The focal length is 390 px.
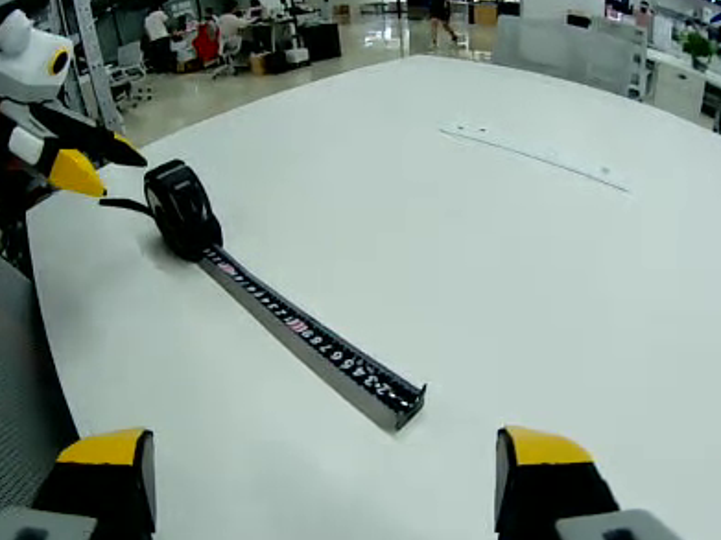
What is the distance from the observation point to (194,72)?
4.72m

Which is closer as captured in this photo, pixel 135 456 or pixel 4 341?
pixel 135 456

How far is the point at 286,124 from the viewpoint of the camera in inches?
24.73

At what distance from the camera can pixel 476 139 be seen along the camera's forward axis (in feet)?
1.74

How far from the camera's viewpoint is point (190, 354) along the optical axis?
263 millimetres

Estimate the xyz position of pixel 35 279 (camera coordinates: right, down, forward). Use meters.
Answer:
(-0.377, 0.016, 0.340)

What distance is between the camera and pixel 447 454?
20.2 centimetres

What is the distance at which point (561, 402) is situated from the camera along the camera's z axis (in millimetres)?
218

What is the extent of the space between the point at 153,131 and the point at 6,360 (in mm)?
3448

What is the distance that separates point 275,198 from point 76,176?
0.23m

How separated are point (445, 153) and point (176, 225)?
34.8 centimetres

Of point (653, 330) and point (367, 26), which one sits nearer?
point (653, 330)

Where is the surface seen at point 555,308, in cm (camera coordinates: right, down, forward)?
(15.3, 3.1, 27.8)

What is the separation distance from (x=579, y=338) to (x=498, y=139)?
0.37 metres

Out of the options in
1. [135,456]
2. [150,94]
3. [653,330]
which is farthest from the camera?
[150,94]

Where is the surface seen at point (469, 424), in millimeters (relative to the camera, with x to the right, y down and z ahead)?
(66, 93, 215)

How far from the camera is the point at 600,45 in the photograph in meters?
0.82

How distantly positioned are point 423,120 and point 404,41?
4.91 meters

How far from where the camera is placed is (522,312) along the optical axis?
27.8cm

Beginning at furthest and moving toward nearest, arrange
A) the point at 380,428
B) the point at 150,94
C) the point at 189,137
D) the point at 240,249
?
the point at 150,94
the point at 189,137
the point at 240,249
the point at 380,428

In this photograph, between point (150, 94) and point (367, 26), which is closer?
point (150, 94)

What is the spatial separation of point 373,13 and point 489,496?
673.6 cm

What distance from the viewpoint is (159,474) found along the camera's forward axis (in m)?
0.19
